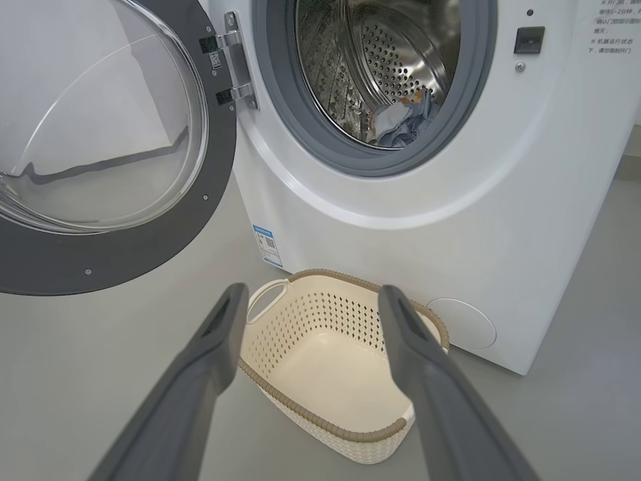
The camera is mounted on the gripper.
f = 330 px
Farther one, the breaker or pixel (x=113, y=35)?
I can't find the breaker in this picture.

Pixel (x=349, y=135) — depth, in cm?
55.6 cm or so.

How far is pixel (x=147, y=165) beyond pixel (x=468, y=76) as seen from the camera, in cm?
12.8 cm behind.

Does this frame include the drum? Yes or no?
yes

